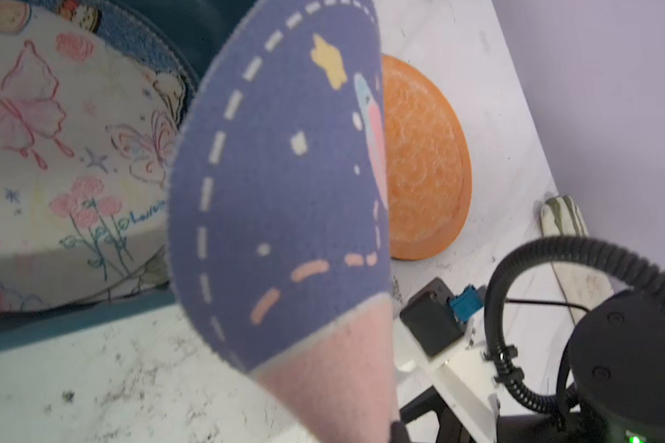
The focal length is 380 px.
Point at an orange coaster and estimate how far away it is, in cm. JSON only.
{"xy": [428, 155], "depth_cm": 42.9}
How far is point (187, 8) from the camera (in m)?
0.299
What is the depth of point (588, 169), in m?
0.592
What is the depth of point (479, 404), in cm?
21.2
